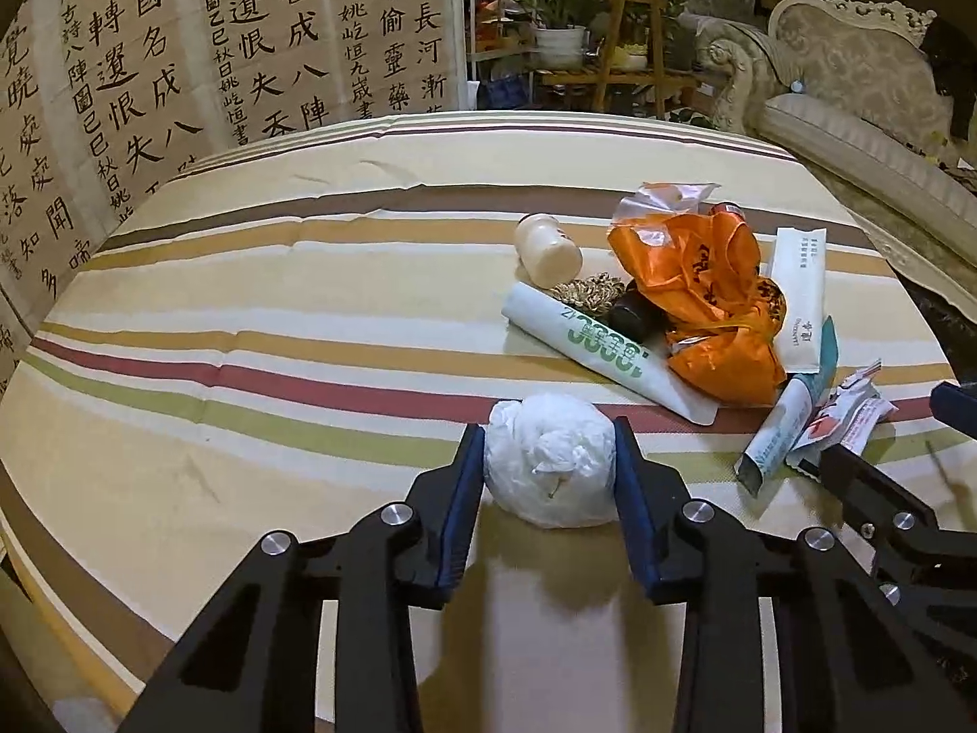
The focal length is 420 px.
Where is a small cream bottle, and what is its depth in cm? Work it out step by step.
Location: (547, 257)
Edge pixels: (522, 263), (568, 237)
Span in the image = sqrt((568 - 522)^2 + (263 - 237)^2) = 53 px
Real span: about 2.4 cm
Depth = focal length * real span / span in the image = 420 * 2.4 / 53 = 19.0 cm
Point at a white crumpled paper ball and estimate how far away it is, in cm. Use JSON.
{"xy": [551, 463], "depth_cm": 10.5}
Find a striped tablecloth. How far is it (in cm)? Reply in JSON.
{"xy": [271, 298], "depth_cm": 18.6}
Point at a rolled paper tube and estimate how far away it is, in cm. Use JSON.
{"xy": [595, 345], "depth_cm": 15.8}
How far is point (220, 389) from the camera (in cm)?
14.5
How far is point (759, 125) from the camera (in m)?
1.292
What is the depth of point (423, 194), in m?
0.254
